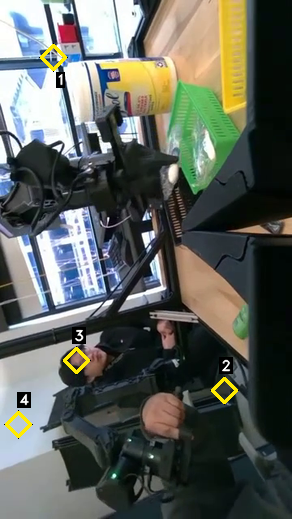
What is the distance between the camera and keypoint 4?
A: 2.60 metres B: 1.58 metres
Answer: A
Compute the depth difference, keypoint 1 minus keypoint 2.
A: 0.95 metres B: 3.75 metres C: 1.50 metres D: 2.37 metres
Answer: C
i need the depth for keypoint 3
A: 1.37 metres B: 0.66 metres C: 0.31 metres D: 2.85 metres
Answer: A
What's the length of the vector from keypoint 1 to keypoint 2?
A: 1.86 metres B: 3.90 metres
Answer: B
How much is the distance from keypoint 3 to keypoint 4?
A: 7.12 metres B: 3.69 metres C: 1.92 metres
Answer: C
